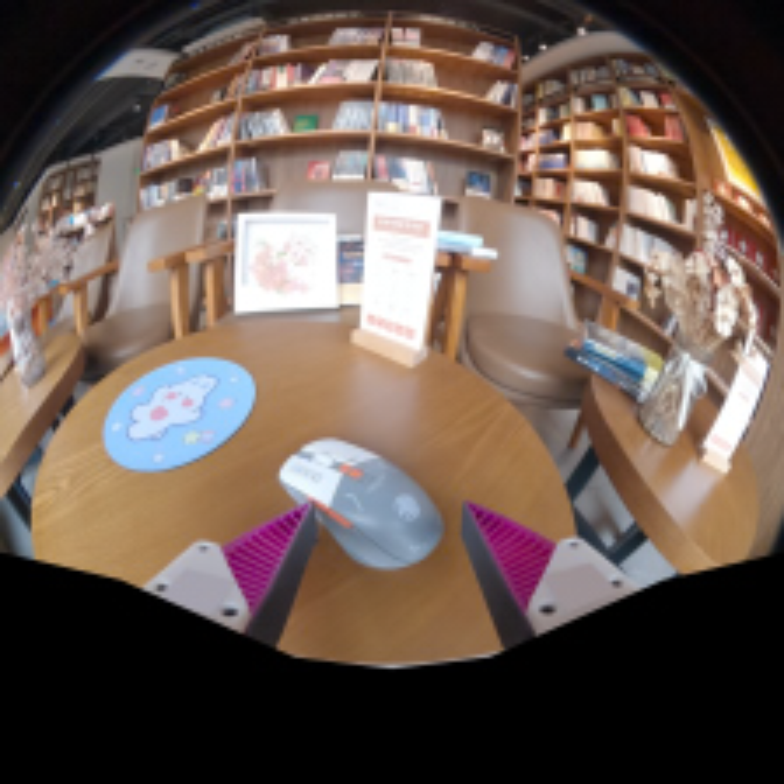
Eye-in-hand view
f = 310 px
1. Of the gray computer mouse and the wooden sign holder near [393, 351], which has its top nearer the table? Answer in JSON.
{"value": "wooden sign holder"}
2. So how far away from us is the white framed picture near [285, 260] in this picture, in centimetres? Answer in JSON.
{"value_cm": 75.0}
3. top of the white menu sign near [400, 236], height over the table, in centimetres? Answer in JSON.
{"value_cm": 20.2}
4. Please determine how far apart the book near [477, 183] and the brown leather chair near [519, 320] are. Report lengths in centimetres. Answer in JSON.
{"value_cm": 125.2}
